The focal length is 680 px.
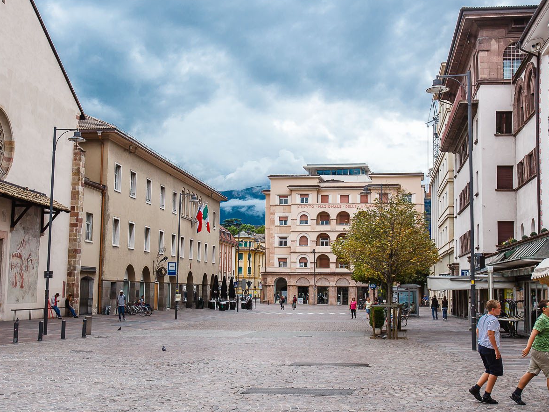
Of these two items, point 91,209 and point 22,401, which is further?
point 91,209

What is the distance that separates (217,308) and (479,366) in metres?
51.6

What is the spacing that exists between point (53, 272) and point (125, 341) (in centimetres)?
1465

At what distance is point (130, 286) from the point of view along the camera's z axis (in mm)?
50253

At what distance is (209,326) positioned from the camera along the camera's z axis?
3490 cm

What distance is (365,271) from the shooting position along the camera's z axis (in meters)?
31.8

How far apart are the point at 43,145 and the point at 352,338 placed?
20.4 m

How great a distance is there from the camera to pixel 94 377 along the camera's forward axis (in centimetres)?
1301

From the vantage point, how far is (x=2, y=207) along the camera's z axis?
32060 millimetres

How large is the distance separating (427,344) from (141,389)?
1343 centimetres

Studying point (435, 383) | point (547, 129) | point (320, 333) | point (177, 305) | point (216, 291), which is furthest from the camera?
point (216, 291)

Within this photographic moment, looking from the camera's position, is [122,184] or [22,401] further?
[122,184]

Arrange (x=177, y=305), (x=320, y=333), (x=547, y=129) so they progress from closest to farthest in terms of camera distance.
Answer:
(x=547, y=129) → (x=320, y=333) → (x=177, y=305)

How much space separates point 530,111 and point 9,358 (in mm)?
23731

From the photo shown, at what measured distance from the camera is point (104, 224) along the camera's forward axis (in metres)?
45.4

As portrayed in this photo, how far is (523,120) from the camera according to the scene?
32.5 metres

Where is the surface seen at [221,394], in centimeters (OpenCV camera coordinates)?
(-85, 300, 1076)

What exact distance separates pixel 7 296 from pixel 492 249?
24.5 m

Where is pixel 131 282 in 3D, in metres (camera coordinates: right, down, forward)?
(-10.50, 5.64, 50.57)

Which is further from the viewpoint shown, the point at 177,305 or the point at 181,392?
the point at 177,305

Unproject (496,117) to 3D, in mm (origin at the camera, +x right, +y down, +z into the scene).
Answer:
(11724, -4685, 35506)

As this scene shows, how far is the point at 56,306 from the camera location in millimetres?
37148

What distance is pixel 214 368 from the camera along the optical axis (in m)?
14.7
